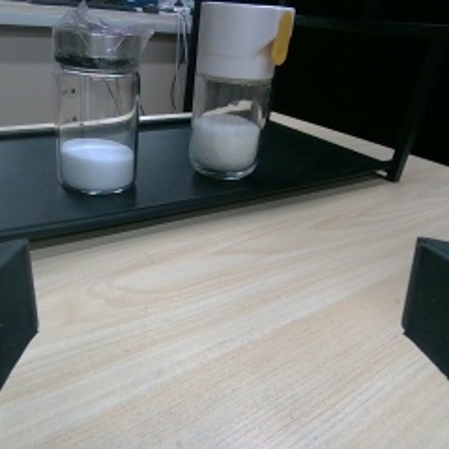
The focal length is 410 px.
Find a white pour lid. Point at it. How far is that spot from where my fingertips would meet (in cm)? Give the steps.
Where the fingertips would meet: at (223, 247), depth ≈ 11.2 cm
White pour lid: at (244, 30), depth ≈ 27.4 cm
Ahead = object depth − fingertip depth = 27.4 − 11.2 = 16.2 cm
Right of the fingertips ≈ 2.9 cm
Down from the fingertips ≈ -13.7 cm
Distance = √(ahead² + right² + down²) = √(16.2² + 2.9² + (-13.7)²) = 21.4 cm
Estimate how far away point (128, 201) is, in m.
0.288
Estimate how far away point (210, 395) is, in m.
0.158
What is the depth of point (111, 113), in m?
0.267
